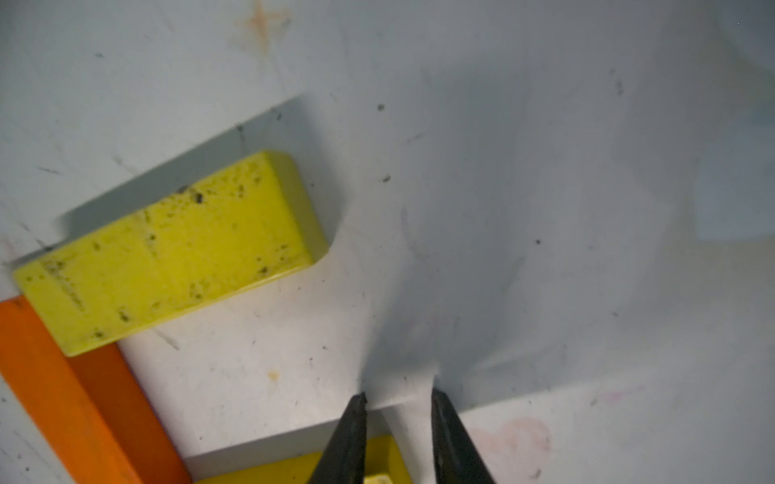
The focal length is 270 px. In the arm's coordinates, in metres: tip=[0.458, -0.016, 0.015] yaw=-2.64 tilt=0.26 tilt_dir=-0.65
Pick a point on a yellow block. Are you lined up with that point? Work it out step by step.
Yellow block: pixel (232, 232)
Going straight down, the gripper lands at: (393, 403)
Offset right in the picture ≈ -0.041 m
Offset up in the picture ≈ 0.058 m
Picture right, in the arm's axes = (cos(yaw), sin(yaw)) = (cos(-2.64), sin(-2.64)) = (-0.877, -0.481)
Picture up, in the arm's axes = (-sin(yaw), cos(yaw)) = (0.481, -0.877)
Move = offset right × picture right + offset up × picture up = -0.041 × (-0.877, -0.481) + 0.058 × (0.481, -0.877) = (0.064, -0.031) m
New position = tip + move = (0.458, -0.016) + (0.064, -0.031) = (0.522, -0.047) m
Distance to move = √(0.064² + (-0.031)²) = 0.071 m
Lined up (within 0.02 m)? 0.071 ≥ 0.02, so no
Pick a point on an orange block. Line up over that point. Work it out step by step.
Orange block: pixel (82, 397)
Going straight down, the gripper lands at: (393, 403)
Offset right in the picture ≈ -0.100 m
Offset up in the picture ≈ 0.006 m
Picture right, in the arm's axes = (cos(yaw), sin(yaw)) = (cos(-2.64), sin(-2.64)) = (-0.877, -0.481)
Picture up, in the arm's axes = (-sin(yaw), cos(yaw)) = (0.481, -0.877)
Move = offset right × picture right + offset up × picture up = -0.100 × (-0.877, -0.481) + 0.006 × (0.481, -0.877) = (0.091, 0.043) m
New position = tip + move = (0.458, -0.016) + (0.091, 0.043) = (0.549, 0.027) m
Distance to move = √(0.091² + 0.043²) = 0.101 m
Lined up to begin with (within 0.02 m)? 0.101 ≥ 0.02, so no
